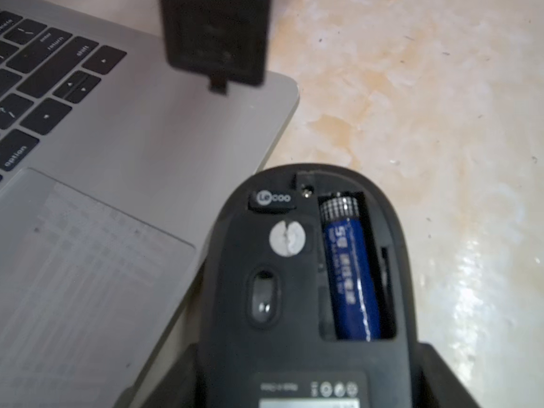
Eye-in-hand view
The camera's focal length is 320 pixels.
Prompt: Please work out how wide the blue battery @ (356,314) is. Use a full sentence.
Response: Measured across, the blue battery @ (356,314) comes to 0.4 inches.

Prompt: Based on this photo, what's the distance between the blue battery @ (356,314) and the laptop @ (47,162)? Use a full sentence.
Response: A straight line from the blue battery @ (356,314) to the laptop @ (47,162) would be 5.4 inches long.

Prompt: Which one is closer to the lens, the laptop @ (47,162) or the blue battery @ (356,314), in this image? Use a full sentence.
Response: Of the two, the laptop @ (47,162) and the blue battery @ (356,314), the one nearest the camera is the blue battery.

